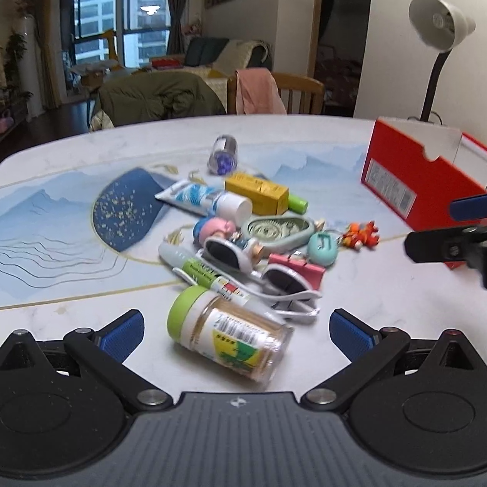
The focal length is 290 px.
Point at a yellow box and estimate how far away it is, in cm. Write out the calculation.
Pixel: (256, 192)
Edges: (224, 186), (287, 205)
Size in the image = √((287 - 224)² + (205 - 186)²) = 66 px
Actual size ≈ 7.9 cm
Distance = focal length × actual size / size in the image = 290 × 7.9 / 66 = 34.7 cm
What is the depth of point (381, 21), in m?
0.85
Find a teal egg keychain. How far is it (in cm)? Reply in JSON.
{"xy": [321, 247], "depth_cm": 28.0}
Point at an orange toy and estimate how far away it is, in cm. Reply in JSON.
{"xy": [360, 233], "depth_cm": 31.2}
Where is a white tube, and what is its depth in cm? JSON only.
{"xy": [203, 200], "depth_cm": 32.4}
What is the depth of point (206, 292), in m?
0.20
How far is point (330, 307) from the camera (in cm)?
24.7
